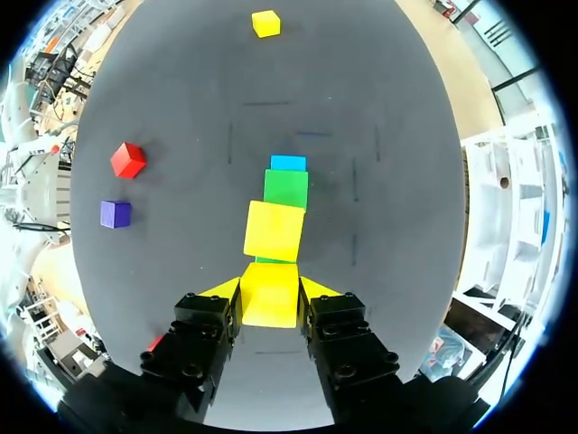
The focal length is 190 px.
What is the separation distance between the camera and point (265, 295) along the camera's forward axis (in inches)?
3.57

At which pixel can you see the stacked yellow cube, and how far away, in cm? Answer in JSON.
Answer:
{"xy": [274, 231], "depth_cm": 10.2}

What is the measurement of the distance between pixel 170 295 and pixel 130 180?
0.154 m

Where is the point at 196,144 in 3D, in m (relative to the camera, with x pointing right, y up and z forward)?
(-0.087, 0.072, 0.186)

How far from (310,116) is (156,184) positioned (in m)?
0.188

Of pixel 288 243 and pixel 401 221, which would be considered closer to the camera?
pixel 288 243

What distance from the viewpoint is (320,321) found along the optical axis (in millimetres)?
63

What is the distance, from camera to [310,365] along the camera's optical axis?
199mm

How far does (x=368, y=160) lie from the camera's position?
186 millimetres

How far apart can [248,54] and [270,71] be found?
1.73 inches

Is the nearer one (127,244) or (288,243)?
(288,243)

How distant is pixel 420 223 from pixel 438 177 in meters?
0.072

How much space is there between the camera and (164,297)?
19.5 cm

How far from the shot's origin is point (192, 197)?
18.9 centimetres

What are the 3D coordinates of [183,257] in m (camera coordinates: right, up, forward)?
(-0.104, -0.052, 0.192)

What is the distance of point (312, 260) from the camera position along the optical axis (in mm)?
192

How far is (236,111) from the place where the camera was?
18.5 centimetres
